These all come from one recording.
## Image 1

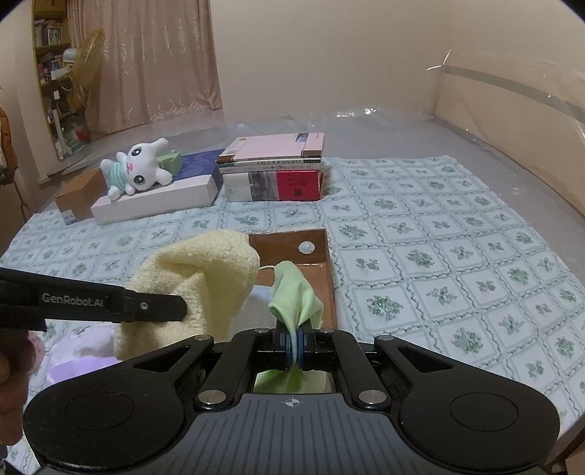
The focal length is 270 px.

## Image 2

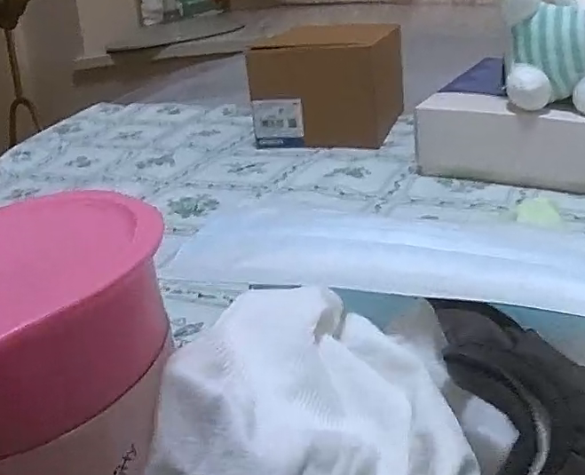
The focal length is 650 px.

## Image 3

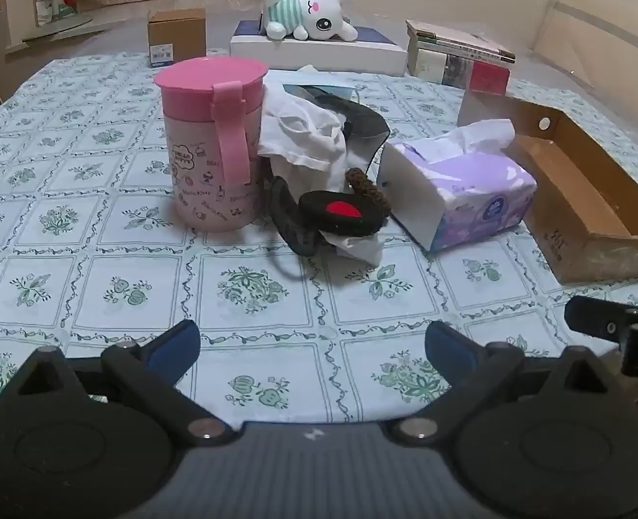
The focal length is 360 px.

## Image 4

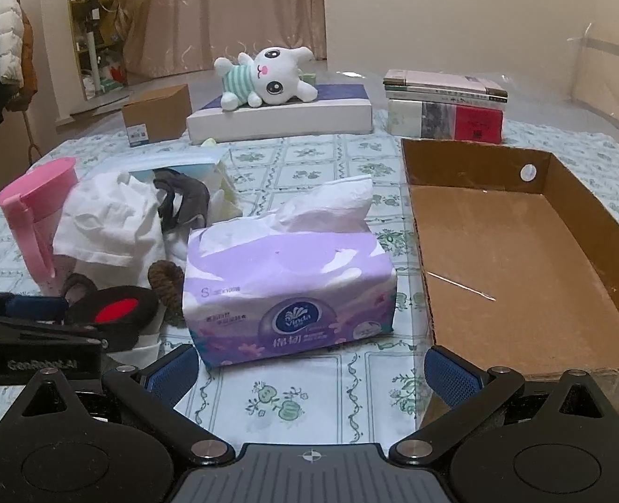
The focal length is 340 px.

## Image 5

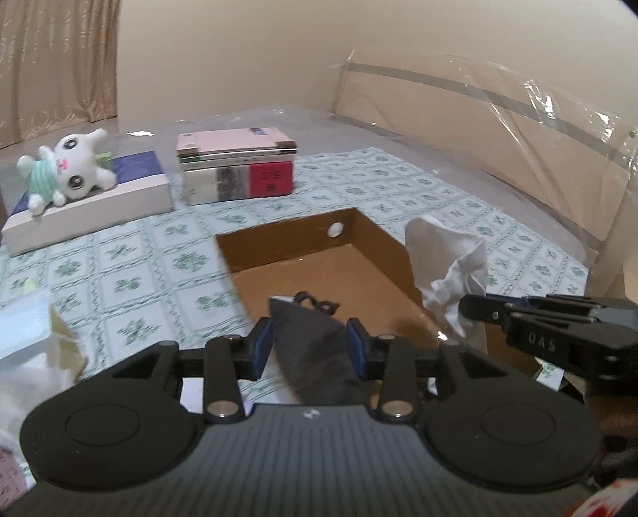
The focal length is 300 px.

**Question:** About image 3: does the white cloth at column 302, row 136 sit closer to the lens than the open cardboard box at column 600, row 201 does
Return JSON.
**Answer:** {"result": true}

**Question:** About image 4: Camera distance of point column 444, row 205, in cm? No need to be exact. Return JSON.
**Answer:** {"result_cm": 39}

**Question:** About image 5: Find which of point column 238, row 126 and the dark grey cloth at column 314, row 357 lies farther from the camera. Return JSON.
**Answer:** {"result": "point column 238, row 126"}

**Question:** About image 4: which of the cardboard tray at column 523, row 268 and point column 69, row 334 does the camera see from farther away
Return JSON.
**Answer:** {"result": "cardboard tray at column 523, row 268"}

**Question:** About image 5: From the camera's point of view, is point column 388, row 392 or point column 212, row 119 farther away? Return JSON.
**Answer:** {"result": "point column 212, row 119"}

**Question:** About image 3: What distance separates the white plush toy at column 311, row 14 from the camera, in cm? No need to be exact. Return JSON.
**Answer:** {"result_cm": 57}

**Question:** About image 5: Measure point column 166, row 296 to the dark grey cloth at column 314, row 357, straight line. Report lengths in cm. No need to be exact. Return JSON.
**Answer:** {"result_cm": 21}

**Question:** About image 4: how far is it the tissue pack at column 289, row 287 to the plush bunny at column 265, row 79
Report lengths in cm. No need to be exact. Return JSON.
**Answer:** {"result_cm": 52}

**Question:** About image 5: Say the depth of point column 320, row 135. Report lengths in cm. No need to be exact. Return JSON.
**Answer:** {"result_cm": 111}

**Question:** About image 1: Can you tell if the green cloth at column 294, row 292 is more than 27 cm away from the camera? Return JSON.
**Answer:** {"result": false}

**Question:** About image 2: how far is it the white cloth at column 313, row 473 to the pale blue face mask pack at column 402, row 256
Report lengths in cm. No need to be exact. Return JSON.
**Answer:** {"result_cm": 12}

